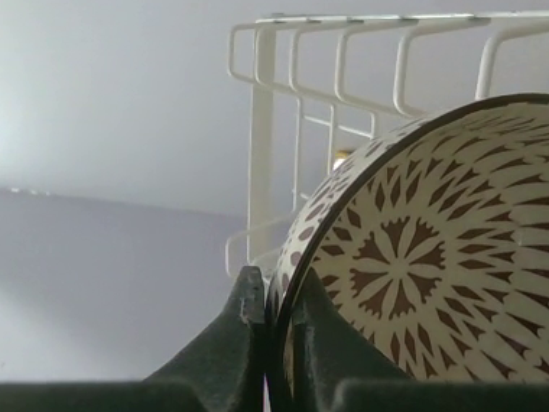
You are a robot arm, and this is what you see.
Which has the larger depth value, the surface at (6,380) or the surface at (72,94)?
surface at (6,380)
Locate the cream bowl with one point.
(487,247)
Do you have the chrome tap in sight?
No.
So how far away from us is the surface at (357,253) in this picture (metres)? Number only.
0.161
